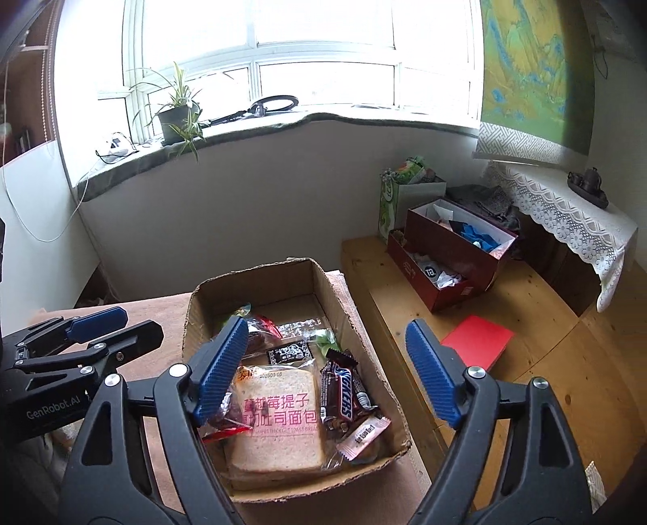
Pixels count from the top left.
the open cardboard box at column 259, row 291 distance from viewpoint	32.9 centimetres.
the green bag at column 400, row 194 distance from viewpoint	73.1 centimetres.
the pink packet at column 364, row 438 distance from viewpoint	16.5 centimetres.
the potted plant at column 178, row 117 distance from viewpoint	57.0 centimetres.
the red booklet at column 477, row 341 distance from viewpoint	47.8 centimetres.
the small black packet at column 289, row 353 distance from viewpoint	26.5 centimetres.
